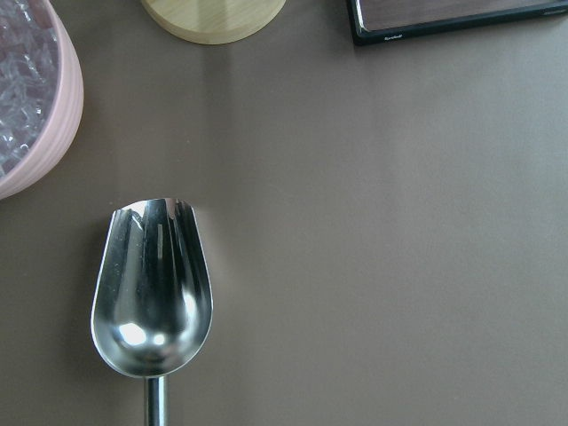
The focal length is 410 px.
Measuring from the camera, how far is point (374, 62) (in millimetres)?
374

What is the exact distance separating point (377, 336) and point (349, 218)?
0.106 m

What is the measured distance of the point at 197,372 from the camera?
0.358m

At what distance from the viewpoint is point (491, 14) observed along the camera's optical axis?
0.363 metres

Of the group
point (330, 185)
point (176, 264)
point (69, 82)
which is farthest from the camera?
point (330, 185)

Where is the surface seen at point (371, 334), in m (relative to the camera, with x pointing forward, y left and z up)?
(0.358, -0.075, -0.107)

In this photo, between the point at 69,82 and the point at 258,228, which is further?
the point at 258,228

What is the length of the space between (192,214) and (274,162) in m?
0.086

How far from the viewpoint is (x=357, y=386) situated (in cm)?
35.5

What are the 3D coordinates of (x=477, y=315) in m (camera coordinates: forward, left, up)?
(0.356, -0.168, -0.090)

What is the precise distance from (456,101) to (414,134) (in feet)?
0.159

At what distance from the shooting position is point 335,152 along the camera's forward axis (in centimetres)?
36.9

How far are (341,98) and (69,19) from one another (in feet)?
0.870

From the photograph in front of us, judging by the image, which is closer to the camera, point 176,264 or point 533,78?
point 176,264

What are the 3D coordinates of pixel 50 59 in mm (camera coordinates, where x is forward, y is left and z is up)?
(327, 188, 122)

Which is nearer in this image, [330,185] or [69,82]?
[69,82]

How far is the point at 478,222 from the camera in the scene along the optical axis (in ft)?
1.187

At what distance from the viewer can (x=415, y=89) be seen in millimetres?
372

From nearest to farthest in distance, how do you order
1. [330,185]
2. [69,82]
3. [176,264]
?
[69,82] < [176,264] < [330,185]

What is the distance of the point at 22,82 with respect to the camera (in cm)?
33.2

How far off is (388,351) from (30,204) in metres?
0.346

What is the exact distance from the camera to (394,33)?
0.364 metres

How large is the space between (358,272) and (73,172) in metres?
0.273
